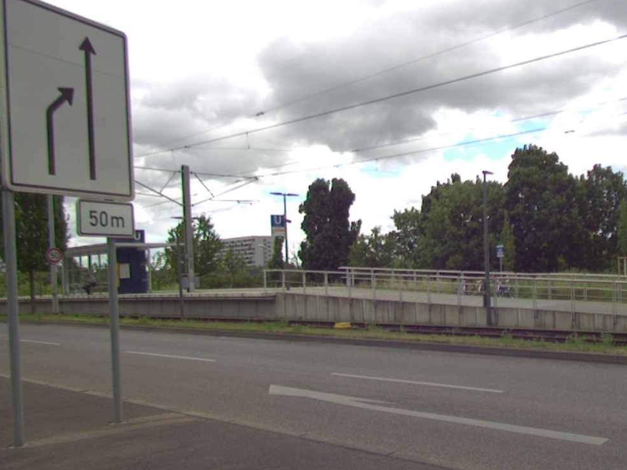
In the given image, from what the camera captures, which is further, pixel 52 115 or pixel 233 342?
pixel 233 342

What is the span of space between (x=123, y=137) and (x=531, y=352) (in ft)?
25.3

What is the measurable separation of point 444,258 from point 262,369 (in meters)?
36.1

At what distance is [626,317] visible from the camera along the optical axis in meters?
16.1

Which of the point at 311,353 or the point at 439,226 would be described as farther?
the point at 439,226

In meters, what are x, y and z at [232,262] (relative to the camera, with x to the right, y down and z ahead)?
(-6.51, 2.29, 54.48)

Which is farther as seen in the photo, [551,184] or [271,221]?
[551,184]

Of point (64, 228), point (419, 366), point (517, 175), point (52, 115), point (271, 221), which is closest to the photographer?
point (52, 115)

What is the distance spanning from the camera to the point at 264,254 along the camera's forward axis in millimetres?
46479

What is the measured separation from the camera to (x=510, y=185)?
44.3m

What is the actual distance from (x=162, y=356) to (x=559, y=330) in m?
10.9

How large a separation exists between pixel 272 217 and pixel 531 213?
22040 mm

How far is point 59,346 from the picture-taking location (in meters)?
15.8

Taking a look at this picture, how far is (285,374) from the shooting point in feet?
32.6

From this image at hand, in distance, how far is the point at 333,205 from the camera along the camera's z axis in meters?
59.8

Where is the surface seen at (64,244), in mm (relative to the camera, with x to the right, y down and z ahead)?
(-10882, 470, 30419)

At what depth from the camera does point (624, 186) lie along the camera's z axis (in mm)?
46064

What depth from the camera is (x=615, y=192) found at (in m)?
46.1

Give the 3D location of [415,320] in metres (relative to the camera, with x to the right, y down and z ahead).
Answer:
(3.45, 2.81, 21.30)

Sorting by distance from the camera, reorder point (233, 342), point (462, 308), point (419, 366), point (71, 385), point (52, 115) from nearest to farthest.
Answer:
point (52, 115)
point (71, 385)
point (419, 366)
point (233, 342)
point (462, 308)

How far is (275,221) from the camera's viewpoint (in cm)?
2860

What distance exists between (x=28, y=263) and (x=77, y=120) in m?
25.2

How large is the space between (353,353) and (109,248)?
28990 mm
